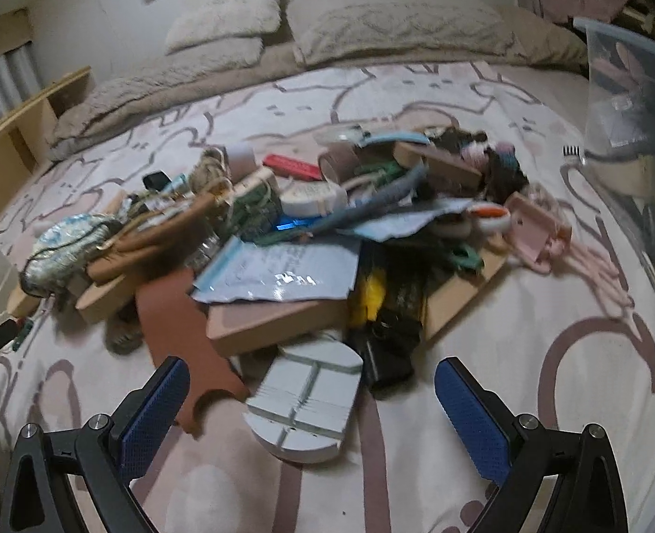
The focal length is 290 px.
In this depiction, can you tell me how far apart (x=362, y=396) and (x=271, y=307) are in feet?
0.217

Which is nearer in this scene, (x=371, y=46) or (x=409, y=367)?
(x=409, y=367)

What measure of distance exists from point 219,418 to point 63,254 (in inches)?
7.56

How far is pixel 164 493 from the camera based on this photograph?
0.348 feet

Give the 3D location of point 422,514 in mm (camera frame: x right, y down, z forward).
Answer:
(45, 112, 92)

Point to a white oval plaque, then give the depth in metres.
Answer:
(307,406), 0.121 metres

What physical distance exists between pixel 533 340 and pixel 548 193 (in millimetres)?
133

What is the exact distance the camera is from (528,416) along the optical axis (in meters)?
0.064

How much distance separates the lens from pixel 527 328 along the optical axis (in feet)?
0.472

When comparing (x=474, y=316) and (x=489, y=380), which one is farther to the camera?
(x=474, y=316)

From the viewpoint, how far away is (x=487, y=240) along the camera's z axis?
0.556 ft

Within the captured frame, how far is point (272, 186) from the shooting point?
271mm

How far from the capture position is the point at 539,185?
0.630 ft

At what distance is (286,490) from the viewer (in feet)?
0.357

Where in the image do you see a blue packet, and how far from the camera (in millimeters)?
(278, 272), 160 millimeters

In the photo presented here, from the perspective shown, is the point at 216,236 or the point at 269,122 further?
the point at 269,122

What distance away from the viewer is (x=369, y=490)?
10.5 cm

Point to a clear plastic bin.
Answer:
[631, 93]

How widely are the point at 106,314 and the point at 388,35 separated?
2.734ft

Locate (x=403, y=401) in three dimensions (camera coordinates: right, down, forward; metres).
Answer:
(0.040, 0.068, 0.134)
